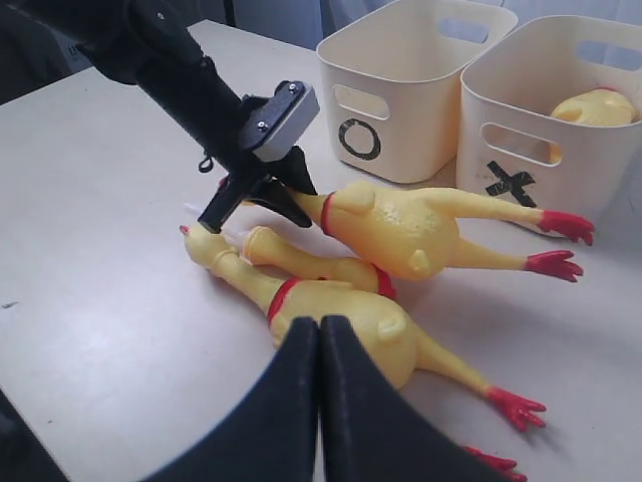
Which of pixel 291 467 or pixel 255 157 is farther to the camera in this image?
pixel 255 157

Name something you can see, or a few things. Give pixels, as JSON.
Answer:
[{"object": "large chicken", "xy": [351, 316]}]

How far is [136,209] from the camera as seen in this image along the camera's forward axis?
62.4 cm

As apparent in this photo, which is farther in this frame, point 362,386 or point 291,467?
point 362,386

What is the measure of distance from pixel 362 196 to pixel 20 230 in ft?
1.459

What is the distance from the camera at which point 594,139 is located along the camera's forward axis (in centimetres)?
42.7

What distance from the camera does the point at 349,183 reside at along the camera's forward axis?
0.629 m

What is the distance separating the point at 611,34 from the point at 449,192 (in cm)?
35.5

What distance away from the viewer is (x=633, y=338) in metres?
0.430

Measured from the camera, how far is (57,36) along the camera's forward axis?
159.3 cm

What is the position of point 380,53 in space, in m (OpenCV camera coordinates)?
(0.087, -0.235, 0.701)

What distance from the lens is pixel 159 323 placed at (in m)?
0.485

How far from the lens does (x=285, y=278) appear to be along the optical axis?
51.2cm

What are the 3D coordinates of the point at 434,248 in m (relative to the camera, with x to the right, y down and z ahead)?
(0.094, 0.023, 0.403)

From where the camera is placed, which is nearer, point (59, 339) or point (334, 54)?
point (59, 339)

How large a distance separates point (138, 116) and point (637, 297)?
28.37 inches

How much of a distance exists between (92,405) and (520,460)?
345 millimetres

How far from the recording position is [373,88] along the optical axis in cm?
53.7
